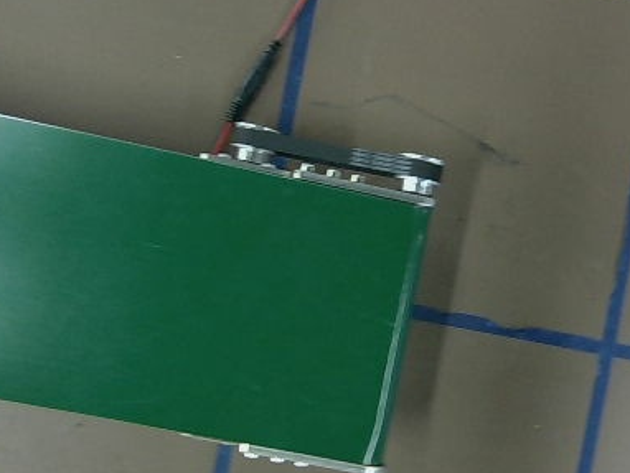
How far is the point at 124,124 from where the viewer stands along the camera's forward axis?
0.49 meters

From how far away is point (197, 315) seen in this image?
0.42 meters

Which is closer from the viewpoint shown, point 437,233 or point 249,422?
point 249,422

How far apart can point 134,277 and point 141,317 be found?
0.85 inches

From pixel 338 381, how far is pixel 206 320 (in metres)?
0.08

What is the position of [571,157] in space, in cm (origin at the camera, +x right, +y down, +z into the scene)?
(17.0, -5.3, 50.0)

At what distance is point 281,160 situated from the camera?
1.455 feet

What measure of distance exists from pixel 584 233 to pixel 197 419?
0.28 m

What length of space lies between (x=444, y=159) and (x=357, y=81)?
0.07 meters

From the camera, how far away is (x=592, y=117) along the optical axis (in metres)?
0.50

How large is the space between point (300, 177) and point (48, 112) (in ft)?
0.57

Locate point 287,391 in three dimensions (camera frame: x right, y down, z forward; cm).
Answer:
(-1.5, 8.5, 41.8)

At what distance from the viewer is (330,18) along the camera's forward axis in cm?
49.3

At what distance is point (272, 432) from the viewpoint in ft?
1.37

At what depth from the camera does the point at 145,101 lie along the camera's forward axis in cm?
48.7

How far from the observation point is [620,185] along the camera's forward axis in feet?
1.65

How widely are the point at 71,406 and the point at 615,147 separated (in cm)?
37.4

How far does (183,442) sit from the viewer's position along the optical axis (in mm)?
488

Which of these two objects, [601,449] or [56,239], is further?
[601,449]

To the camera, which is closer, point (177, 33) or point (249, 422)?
point (249, 422)

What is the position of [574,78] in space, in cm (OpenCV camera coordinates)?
(17.2, -10.5, 50.0)
